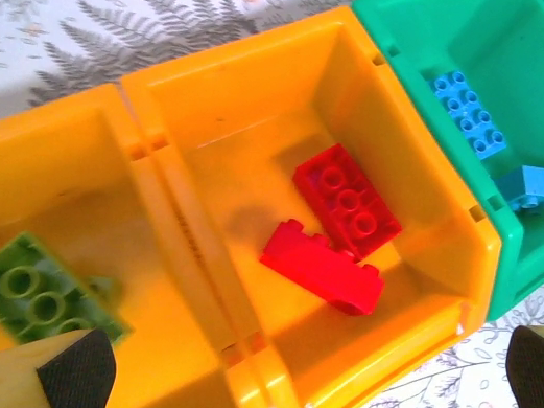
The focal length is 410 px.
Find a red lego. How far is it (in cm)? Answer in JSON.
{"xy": [329, 273], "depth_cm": 20.8}
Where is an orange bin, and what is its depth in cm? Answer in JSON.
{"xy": [233, 114], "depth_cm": 23.3}
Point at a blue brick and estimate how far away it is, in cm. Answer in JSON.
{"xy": [451, 88], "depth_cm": 27.4}
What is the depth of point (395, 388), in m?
0.230
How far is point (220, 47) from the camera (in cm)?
18.6
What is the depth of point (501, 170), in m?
0.282
